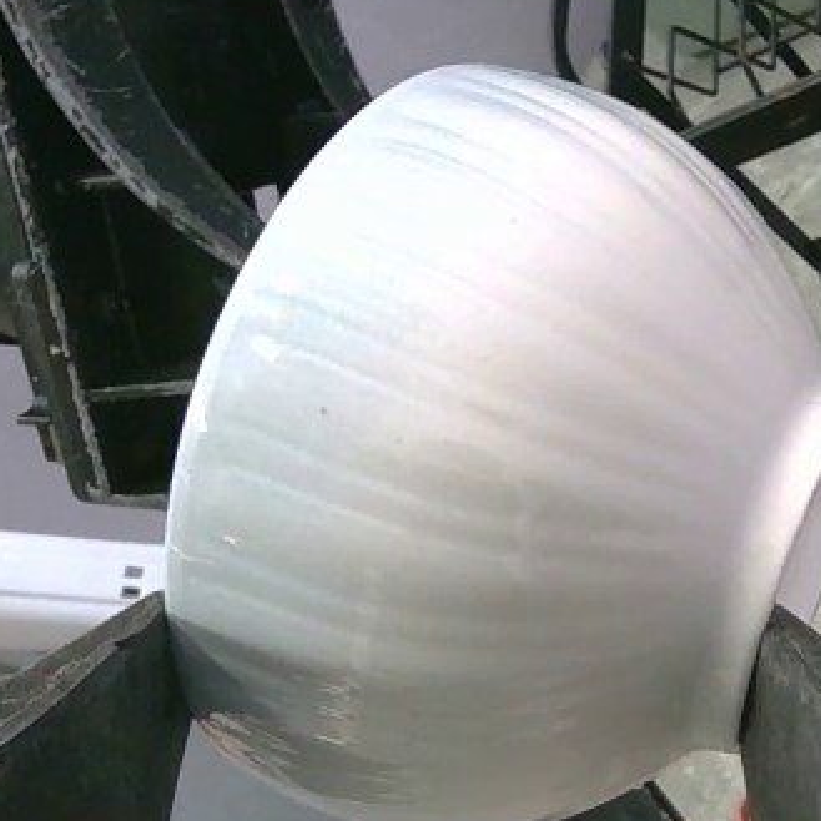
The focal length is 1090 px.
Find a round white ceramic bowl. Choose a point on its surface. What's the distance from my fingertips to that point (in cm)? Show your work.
Where the fingertips would meet: pixel (464, 618), depth ≈ 14.9 cm
Round white ceramic bowl: pixel (527, 437), depth ≈ 12.0 cm
Ahead = object depth - fingertip depth = 12.0 - 14.9 = -2.9 cm
Right of the fingertips ≈ 0.8 cm
Down from the fingertips ≈ -2.4 cm
Distance = sqrt(ahead^2 + right^2 + down^2) = sqrt((-2.9)^2 + 0.8^2 + (-2.4)^2) = 3.8 cm
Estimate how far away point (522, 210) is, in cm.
12.4
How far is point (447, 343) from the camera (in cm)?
12.0
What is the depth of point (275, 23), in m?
0.241
